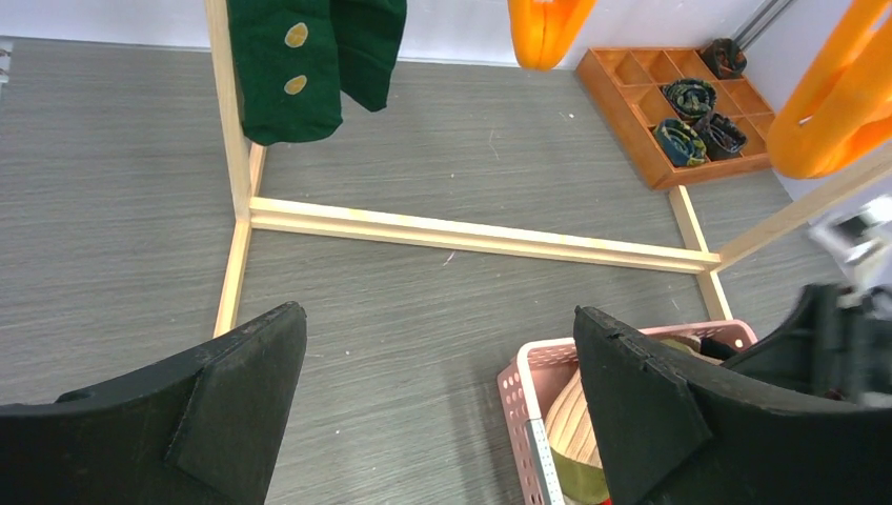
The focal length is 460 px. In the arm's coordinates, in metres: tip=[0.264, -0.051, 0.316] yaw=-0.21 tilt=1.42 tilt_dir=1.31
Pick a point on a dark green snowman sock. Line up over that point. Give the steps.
Dark green snowman sock: at (280, 28)
Going straight down, the gripper lands at: (344, 446)
Error right in the image ~ -0.088 m
Error up in the image ~ 0.213 m
Image right, in the arm's axes = (cos(yaw), sin(yaw)) = (cos(-0.21), sin(-0.21)) = (0.978, -0.208)
Image up, in the arm's axes = (-sin(yaw), cos(yaw)) = (0.208, 0.978)
Move = error right * image right + error up * image up = -0.088 * (0.978, -0.208) + 0.213 * (0.208, 0.978) = (-0.042, 0.227) m
New position = tip + move = (0.264, -0.051) + (-0.042, 0.227) = (0.222, 0.176) m
Length of the move = sqrt((-0.042)**2 + 0.227**2) = 0.231 m
Already lined up (within 0.02 m)? 0.231 >= 0.02, so no
